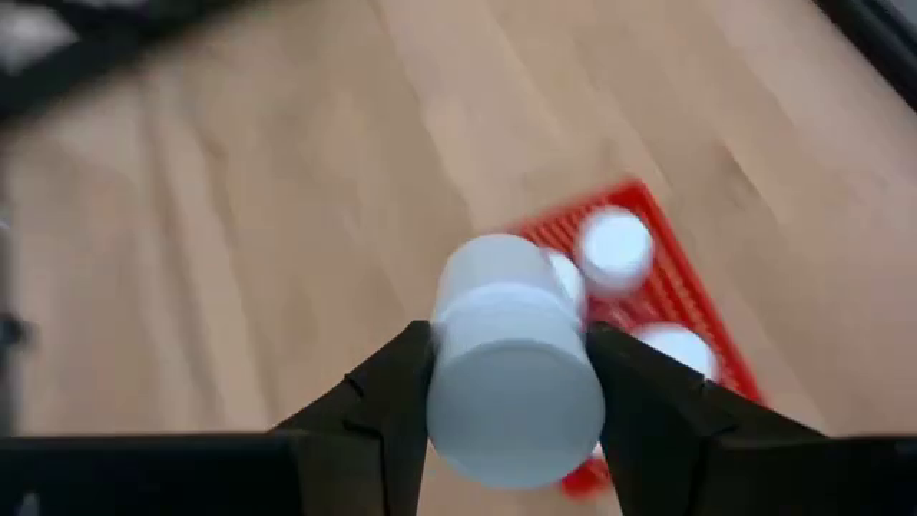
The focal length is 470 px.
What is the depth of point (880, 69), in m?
0.319
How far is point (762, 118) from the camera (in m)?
0.331
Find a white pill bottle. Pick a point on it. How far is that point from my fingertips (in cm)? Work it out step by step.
Where the fingertips would meet: at (504, 340), depth ≈ 10.9 cm
White pill bottle: at (513, 400), depth ≈ 9.1 cm
Forward = object depth − fingertip depth = 9.1 − 10.9 = -1.8 cm
Right of the fingertips ≈ 0.0 cm
Down from the fingertips ≈ 0.9 cm
Distance = √(forward² + right² + down²) = √((-1.8)² + 0.0² + 0.9²) = 2.0 cm
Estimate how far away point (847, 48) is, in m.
0.332
